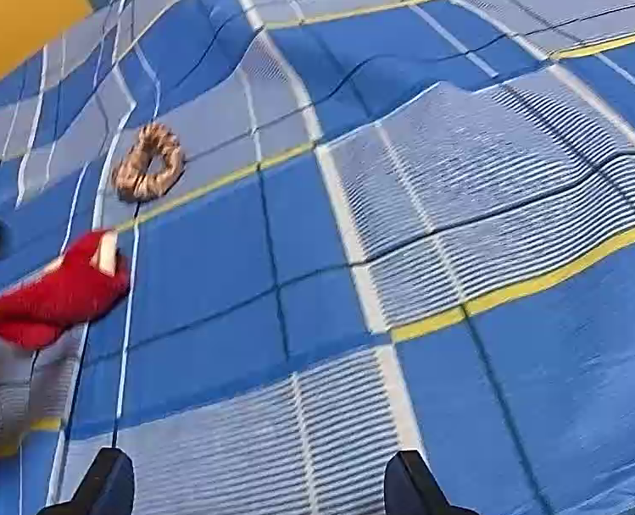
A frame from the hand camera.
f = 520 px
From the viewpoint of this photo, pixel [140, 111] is 49.7 cm away.
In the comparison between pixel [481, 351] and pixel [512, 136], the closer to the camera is pixel [481, 351].
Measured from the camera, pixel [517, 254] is 22.2 cm away.
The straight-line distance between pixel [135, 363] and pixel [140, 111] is 32.6 cm.
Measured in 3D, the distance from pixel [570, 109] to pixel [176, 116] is 32.3 cm.
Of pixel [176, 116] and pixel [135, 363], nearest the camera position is pixel [135, 363].
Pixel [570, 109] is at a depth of 27.4 cm.
